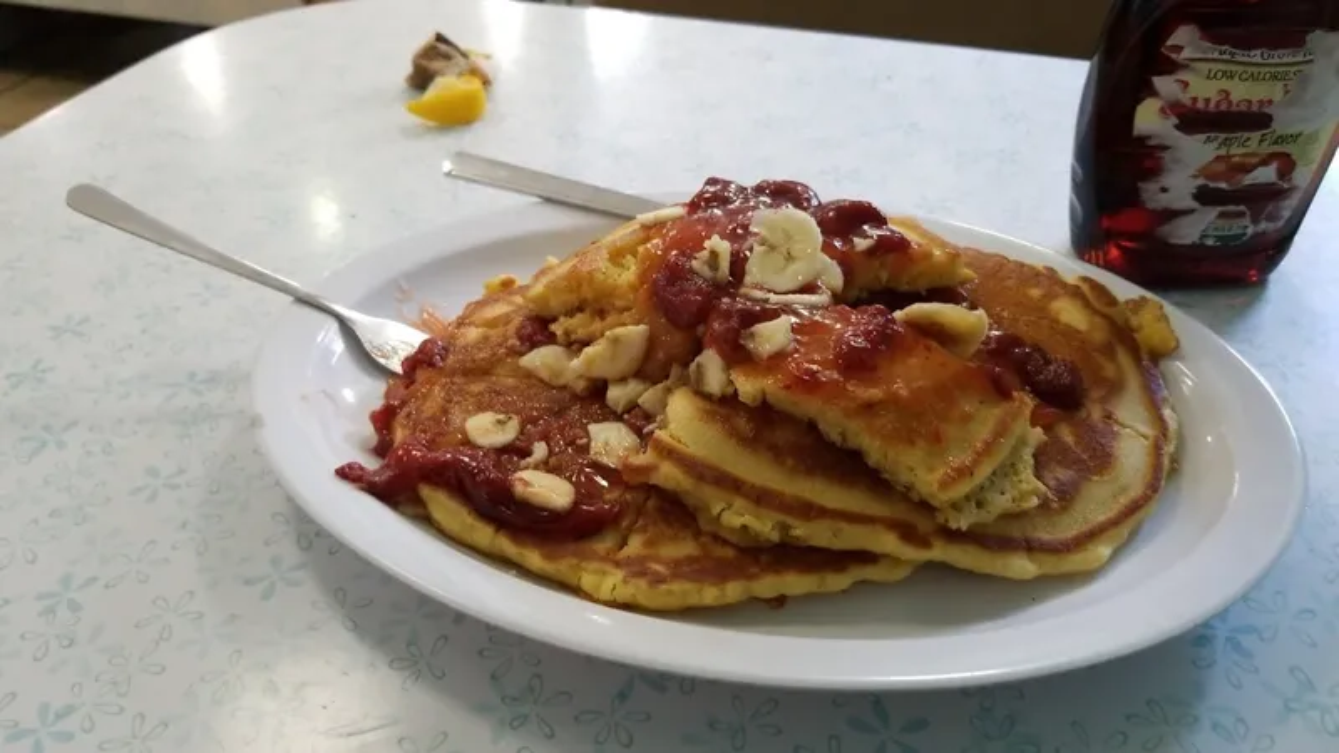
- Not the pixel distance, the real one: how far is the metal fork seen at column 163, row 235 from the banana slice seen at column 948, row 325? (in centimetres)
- It's about 26.6 cm.
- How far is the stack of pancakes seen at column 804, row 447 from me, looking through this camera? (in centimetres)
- Somewhere near 44.9 cm.
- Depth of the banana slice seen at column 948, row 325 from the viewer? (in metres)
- Looks like 0.470 m.
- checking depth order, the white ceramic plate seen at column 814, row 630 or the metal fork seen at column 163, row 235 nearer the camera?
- Pretty sure it's the white ceramic plate.
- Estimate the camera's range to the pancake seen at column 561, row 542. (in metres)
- I'd estimate 0.445 m.
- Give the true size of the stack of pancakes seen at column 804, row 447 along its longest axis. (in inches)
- It's 8.4 in long.
